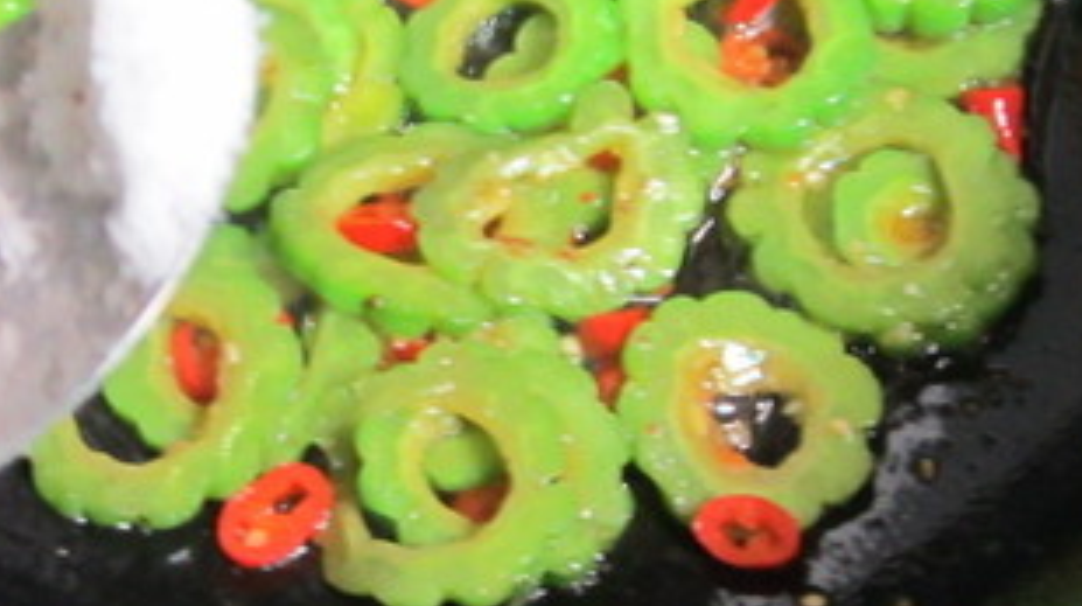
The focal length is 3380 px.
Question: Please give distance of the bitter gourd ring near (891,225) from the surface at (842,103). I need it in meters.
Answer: 0.021 meters

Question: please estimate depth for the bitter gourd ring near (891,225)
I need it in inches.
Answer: 20.6 inches

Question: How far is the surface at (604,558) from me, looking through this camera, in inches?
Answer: 19.9 inches

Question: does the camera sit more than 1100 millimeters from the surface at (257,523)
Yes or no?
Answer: no

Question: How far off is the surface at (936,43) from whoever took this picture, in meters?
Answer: 0.535 meters

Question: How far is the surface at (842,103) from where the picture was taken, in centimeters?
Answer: 52.8 centimeters

